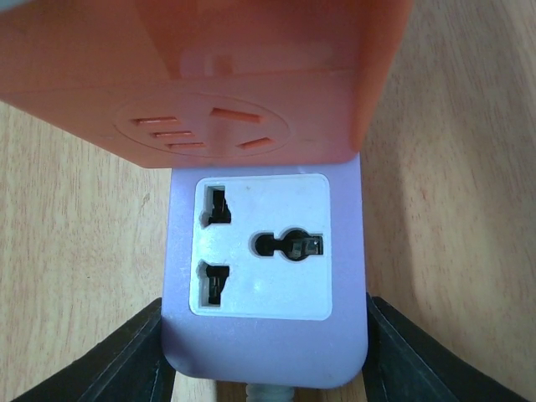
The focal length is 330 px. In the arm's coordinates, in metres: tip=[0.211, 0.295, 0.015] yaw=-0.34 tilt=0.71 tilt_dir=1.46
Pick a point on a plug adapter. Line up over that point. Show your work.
Plug adapter: pixel (264, 352)
Where the gripper would land: (267, 315)
Error right in the image ≈ 0.003 m
Error up in the image ≈ -0.005 m
Image right, in the arm's axes = (cos(yaw), sin(yaw)) = (cos(-0.34), sin(-0.34)) = (0.943, -0.333)
Image up, in the arm's axes = (-sin(yaw), cos(yaw)) = (0.333, 0.943)
Move = error right × image right + error up × image up = 0.003 × (0.943, -0.333) + (-0.005) × (0.333, 0.943) = (0.001, -0.006) m
New position = tip + move = (0.211, 0.295) + (0.001, -0.006) = (0.212, 0.289) m
Distance to move = √(0.001² + (-0.006)²) = 0.006 m
Lined up already (within 0.02 m)? 0.006 < 0.02, so yes
